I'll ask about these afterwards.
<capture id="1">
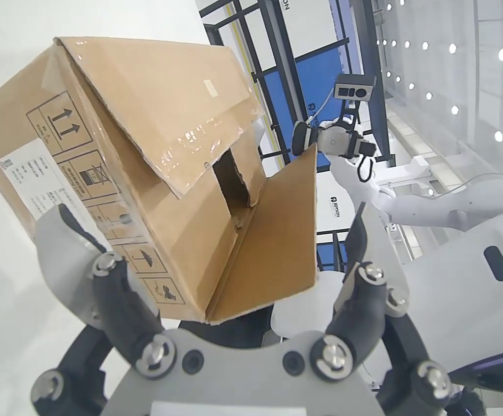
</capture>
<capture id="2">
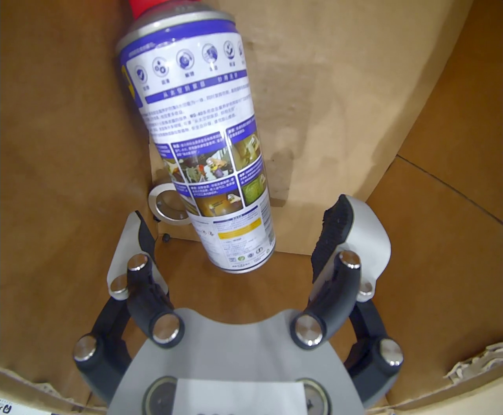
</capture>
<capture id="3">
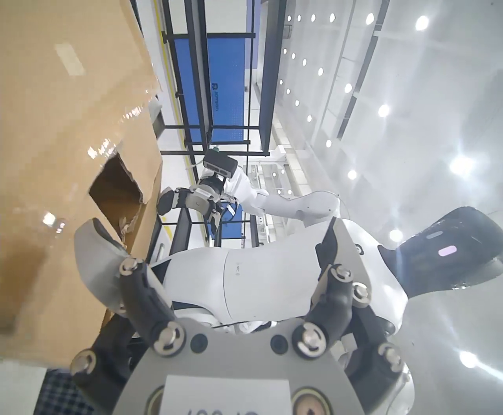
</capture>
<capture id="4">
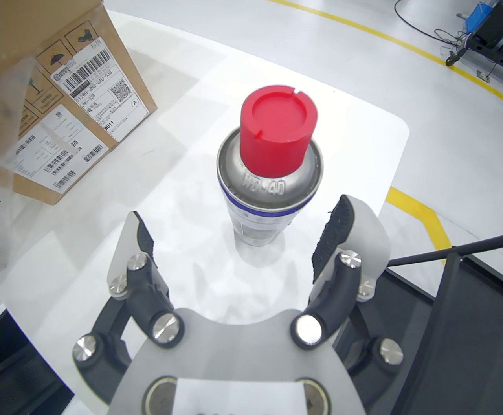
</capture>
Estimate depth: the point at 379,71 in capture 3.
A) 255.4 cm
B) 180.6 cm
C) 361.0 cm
C)
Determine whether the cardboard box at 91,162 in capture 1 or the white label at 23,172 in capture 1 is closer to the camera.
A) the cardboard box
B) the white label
A)
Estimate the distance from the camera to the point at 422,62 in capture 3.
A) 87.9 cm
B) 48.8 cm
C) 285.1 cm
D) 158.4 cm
C)
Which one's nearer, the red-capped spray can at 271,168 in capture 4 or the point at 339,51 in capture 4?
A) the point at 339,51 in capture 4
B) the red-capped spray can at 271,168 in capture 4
B)
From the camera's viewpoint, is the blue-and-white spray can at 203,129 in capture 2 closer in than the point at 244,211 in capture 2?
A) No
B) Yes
B)
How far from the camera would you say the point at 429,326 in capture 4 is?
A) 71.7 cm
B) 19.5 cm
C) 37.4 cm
C)
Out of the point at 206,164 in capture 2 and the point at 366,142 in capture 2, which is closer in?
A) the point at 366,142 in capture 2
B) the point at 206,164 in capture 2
B)
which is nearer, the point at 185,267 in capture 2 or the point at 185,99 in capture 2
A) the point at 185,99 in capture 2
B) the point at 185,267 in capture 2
A)
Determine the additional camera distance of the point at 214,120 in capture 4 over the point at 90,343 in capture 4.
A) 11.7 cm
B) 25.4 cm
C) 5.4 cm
B)
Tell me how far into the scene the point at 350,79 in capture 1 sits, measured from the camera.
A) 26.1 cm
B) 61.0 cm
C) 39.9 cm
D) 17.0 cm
C)
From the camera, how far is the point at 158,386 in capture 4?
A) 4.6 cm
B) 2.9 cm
A)
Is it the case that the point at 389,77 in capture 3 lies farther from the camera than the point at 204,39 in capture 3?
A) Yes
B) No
A)
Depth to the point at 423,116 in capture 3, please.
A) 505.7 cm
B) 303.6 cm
B)
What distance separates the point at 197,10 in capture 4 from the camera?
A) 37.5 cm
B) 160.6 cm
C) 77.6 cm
B)
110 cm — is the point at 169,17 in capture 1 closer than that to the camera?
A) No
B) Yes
B)
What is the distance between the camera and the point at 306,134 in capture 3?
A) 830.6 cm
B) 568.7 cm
B)
